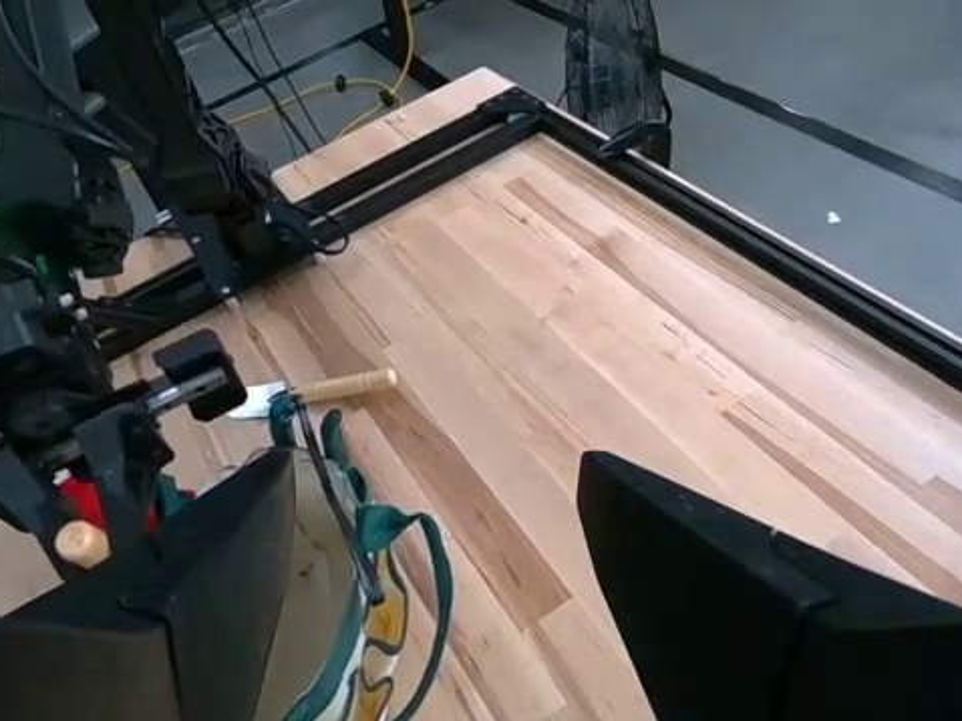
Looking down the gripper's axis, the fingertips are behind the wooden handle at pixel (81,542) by 13.5 cm.
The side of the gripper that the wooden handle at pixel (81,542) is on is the left.
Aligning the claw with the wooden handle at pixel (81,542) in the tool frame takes 14.2 cm to the left and 11.3 cm down.
